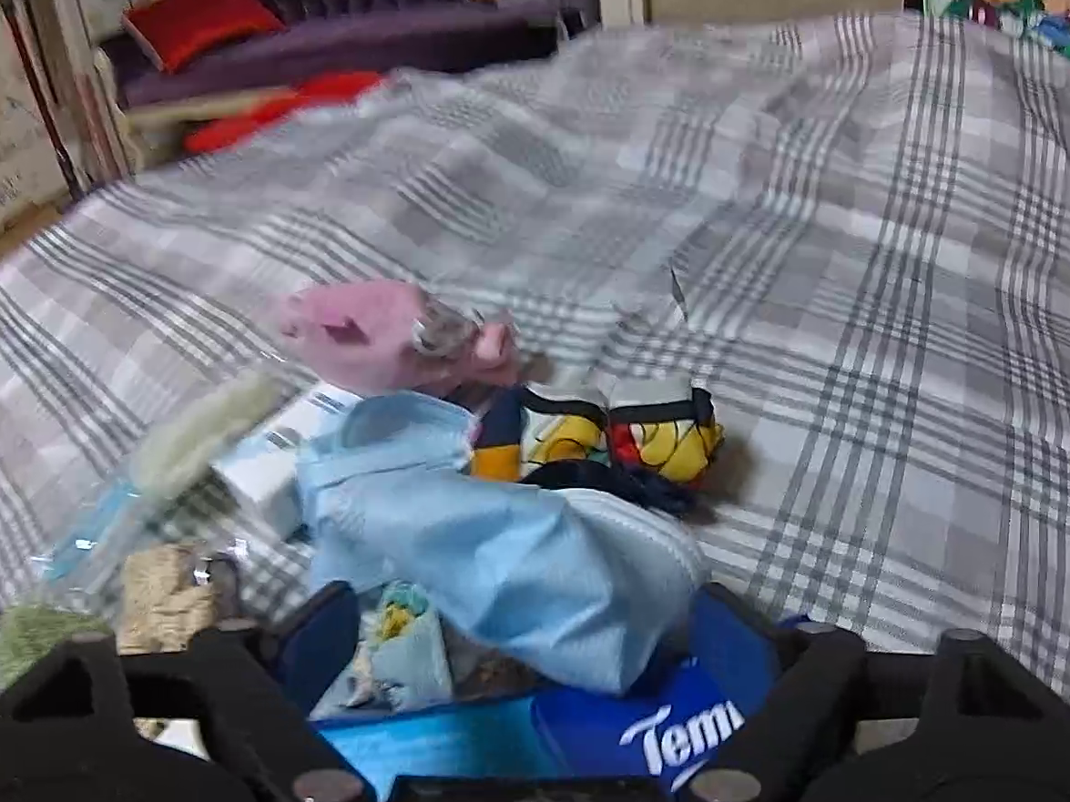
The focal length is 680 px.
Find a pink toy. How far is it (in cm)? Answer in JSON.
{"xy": [374, 338], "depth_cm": 29.7}
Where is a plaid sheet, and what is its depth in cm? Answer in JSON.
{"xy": [956, 260], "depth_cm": 40.9}
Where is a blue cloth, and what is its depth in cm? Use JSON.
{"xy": [576, 581], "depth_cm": 13.8}
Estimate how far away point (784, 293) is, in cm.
36.7
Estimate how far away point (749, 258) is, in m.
0.402
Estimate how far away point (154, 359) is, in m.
0.393
